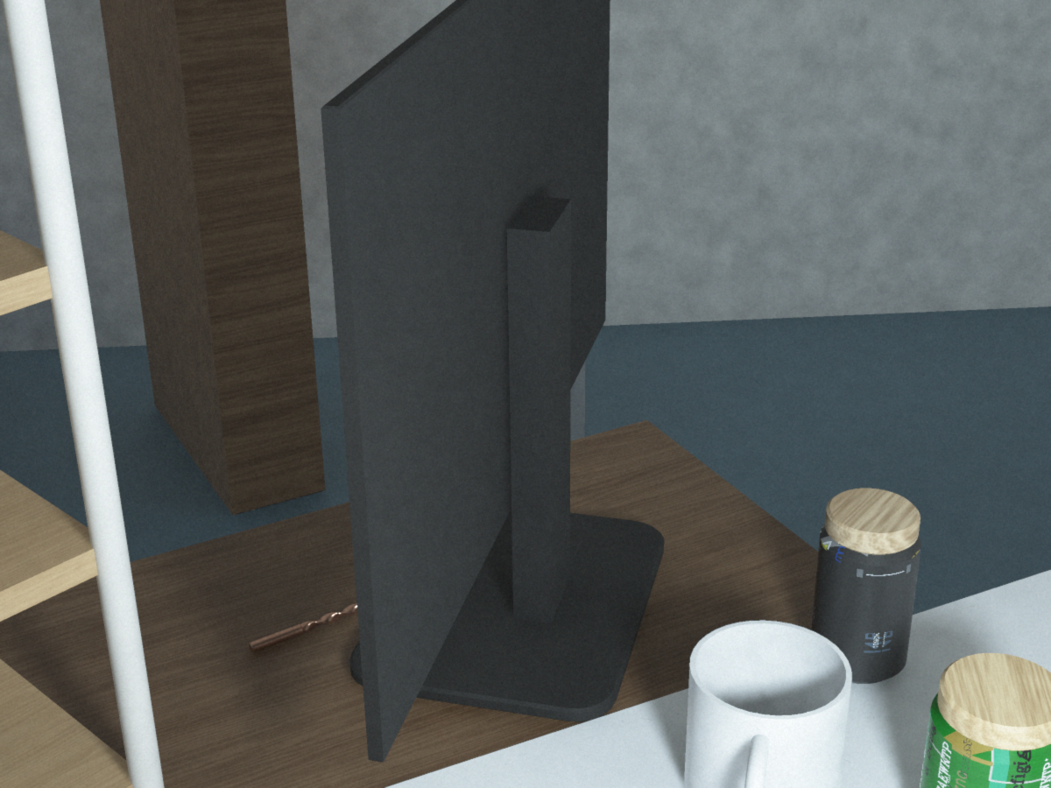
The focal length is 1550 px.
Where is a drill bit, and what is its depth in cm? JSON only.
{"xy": [299, 629], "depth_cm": 100.8}
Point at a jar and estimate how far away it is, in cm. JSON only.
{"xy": [868, 580], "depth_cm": 91.6}
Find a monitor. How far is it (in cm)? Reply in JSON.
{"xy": [478, 366], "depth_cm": 85.9}
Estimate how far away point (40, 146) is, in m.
0.691
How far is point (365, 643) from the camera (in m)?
0.731
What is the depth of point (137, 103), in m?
2.647
